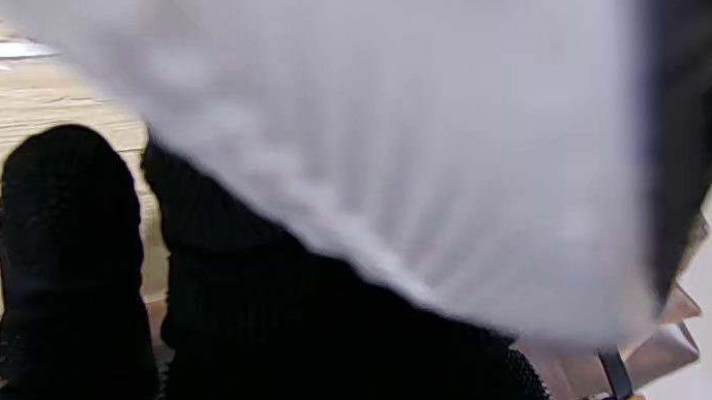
Question: In this photo, does the surface at (589, 373) lie less than 800 mm from the point the shot was taken from? True or false?
Answer: true

Question: Let me know whether the surface at (20, 113) is farther from the camera than 89 mm. True or false?
Answer: true

Question: The surface at (31, 105) closer than the surface at (695, 376)? True or false?
Answer: true

Question: Estimate how far the surface at (84, 97) lies from the surface at (20, 113) in the physical scene. [millimetres]
Answer: 16 mm

Question: what is distance of the surface at (84, 97) to the camera
[millimetres]
Answer: 143 mm

